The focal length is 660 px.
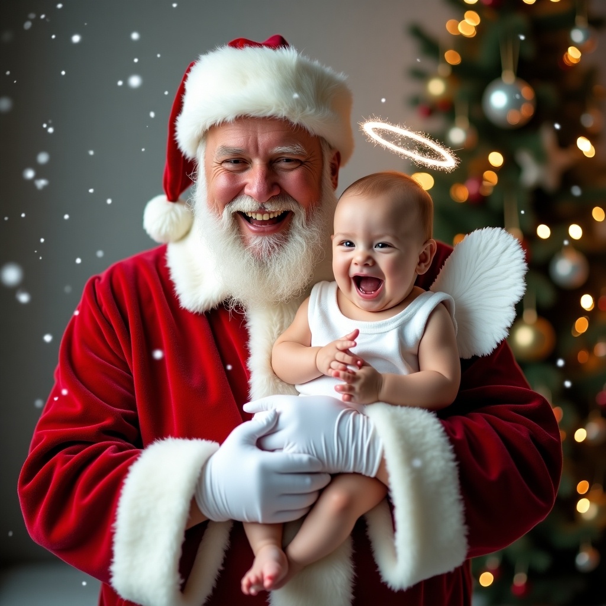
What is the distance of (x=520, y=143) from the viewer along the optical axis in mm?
2816

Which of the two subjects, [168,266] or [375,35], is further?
[375,35]

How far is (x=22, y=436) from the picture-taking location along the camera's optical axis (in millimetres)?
3236

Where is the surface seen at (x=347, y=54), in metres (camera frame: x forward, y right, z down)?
(3.27, 0.22, -1.24)

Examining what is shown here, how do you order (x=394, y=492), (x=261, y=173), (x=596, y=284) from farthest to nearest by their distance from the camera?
(x=596, y=284) → (x=261, y=173) → (x=394, y=492)

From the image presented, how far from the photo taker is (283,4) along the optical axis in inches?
124

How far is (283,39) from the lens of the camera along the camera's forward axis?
2004mm

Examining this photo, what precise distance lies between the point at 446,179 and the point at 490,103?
14.2 inches

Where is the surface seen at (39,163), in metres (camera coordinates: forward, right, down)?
(3.09, -1.24, -0.66)

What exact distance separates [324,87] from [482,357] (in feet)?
2.86

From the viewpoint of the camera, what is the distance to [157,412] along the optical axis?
1663mm

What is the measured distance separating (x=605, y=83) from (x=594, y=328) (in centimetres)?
145

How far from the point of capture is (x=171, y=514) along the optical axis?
1.36 m

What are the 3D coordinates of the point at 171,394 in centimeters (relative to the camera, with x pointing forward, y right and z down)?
(165, -33, 23)

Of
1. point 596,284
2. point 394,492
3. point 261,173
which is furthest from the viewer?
point 596,284

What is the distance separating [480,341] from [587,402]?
1663 millimetres

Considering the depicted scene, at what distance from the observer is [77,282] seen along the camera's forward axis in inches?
127

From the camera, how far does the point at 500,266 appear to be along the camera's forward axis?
1637 millimetres

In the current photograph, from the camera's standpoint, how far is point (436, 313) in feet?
4.96

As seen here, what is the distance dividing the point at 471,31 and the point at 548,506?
7.21 feet

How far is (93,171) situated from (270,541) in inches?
90.5

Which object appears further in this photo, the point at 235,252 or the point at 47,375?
the point at 47,375

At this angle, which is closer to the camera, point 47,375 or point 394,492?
point 394,492
